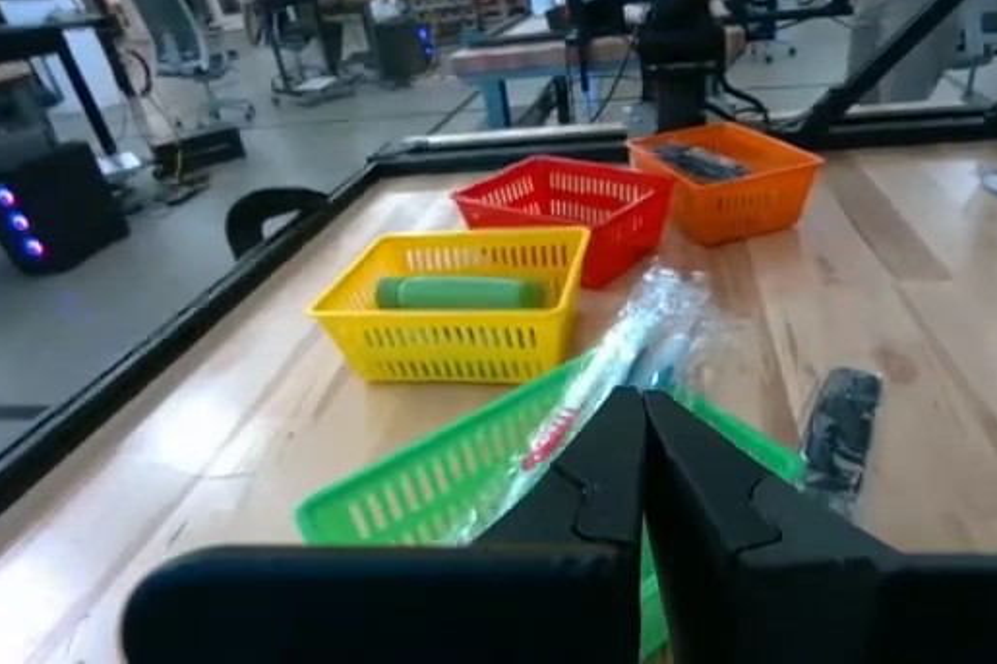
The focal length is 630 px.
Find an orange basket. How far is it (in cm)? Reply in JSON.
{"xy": [742, 208], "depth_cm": 49.6}
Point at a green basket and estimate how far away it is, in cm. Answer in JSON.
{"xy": [397, 506], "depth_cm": 24.9}
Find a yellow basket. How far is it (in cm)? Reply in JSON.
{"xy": [401, 345], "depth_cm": 36.4}
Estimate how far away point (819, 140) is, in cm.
69.0
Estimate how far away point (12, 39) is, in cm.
296.6
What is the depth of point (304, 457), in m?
0.338
